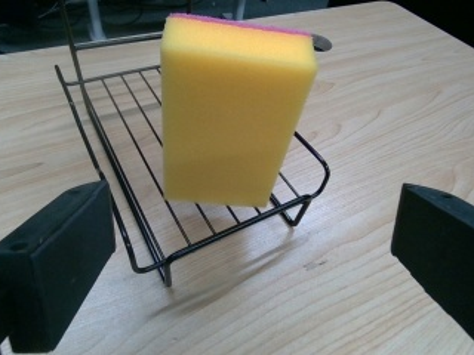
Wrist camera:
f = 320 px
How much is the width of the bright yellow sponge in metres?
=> 0.07
